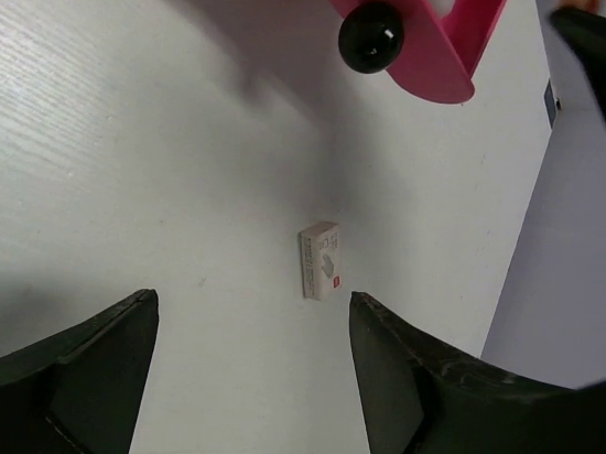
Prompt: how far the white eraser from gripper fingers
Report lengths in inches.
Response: 6.9

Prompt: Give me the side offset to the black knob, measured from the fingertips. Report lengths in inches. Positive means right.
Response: +2.0

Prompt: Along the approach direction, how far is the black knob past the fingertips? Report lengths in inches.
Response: 4.5

